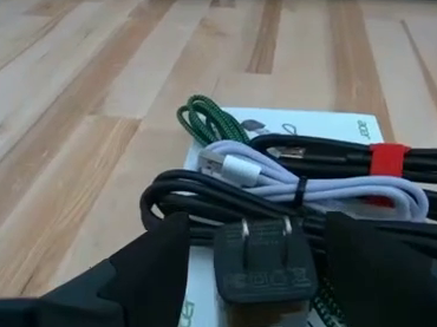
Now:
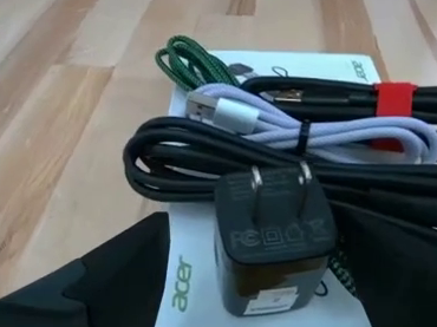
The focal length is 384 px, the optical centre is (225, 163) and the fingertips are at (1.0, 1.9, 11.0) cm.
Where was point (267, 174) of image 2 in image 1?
[260, 225]
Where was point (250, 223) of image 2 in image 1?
[241, 268]
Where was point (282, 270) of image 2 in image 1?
[267, 311]
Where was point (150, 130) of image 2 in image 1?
[164, 181]
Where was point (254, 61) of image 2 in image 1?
[267, 118]
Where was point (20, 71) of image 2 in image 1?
[59, 120]
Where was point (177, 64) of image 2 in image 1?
[195, 120]
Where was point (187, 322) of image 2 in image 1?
out of view
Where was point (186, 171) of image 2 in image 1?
[195, 218]
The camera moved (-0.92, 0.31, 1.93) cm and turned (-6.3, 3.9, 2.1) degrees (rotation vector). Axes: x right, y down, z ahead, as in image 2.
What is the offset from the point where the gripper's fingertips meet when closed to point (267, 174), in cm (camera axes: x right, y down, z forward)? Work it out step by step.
Same point in image 1: (260, 225)
Lens distortion: small
With the camera's turn undone = (260, 225) rotated by (6.3, -3.9, -2.1) degrees = (235, 181)
Disparity in x = 235 - 267 = -32 px
Pixels from centre = 235 - 225 = 10 px
Depth = (focal length × move right - pixels from centre × move ahead) / disparity = (384 × (-0.92) - 10 × 1.93) / (-32) = (-353.28 - 19.3) / (-32) = -372.58 / (-32) = 11.6 cm
Right of the camera = (x - centre x) × depth / focal length = (267 - 225) × 11.6 / 384 = 1.3 cm
Down from the camera = (y - centre y) × depth / focal length = (174 - 163) × 11.6 / 384 = 0.3 cm
Offset = (right, down, depth) - fingertips = (1.3, 0.3, 11.6) - (1.0, 1.9, 11.0) = (0.3, -1.6, 0.6) cm
Between the fingers? maybe
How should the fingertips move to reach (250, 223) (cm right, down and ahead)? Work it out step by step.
Same point in image 1: (241, 268)
Lens distortion: small
With the camera's turn undone = (241, 268) rotated by (6.3, -3.9, -2.1) degrees = (218, 224)
Disparity in x = 218 - 250 = -32 px
Pixels from centre = 218 - 225 = -7 px
Depth = (focal length × move right - pixels from centre × move ahead) / disparity = (384 × (-0.92) - (-7) × 1.93) / (-32) = (-353.28 - (-13.51)) / (-32) = -339.77 / (-32) = 10.6 cm
Right of the camera = (x - centre x) × depth / focal length = (250 - 225) × 10.6 / 384 = 0.7 cm
Down from the camera = (y - centre y) × depth / focal length = (223 - 163) × 10.6 / 384 = 1.7 cm
Offset = (right, down, depth) - fingertips = (0.7, 1.7, 10.6) - (1.0, 1.9, 11.0) = (-0.3, -0.2, -0.4) cm
Between the fingers? yes
